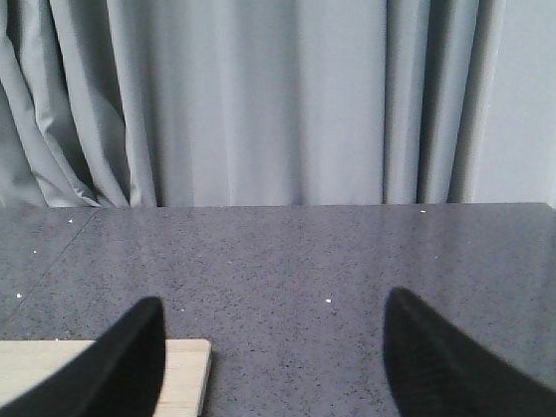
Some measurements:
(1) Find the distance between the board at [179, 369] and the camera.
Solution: around 40.8 centimetres
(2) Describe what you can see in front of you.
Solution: A dark grey speckled surface stretches back to pale grey curtains hanging behind it. A flat, light wooden piece lies at the lower left, and two blurry dark shapes, likely my gripper's fingers, come in from the bottom corners. The rest of the surface looks empty.
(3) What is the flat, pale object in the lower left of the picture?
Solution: It looks like a light wooden board.
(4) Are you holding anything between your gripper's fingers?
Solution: No, there is nothing held between them.
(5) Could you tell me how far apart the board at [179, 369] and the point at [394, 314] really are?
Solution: around 33.4 centimetres
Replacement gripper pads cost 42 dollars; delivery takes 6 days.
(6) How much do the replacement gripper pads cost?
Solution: They cost 42 dollars.
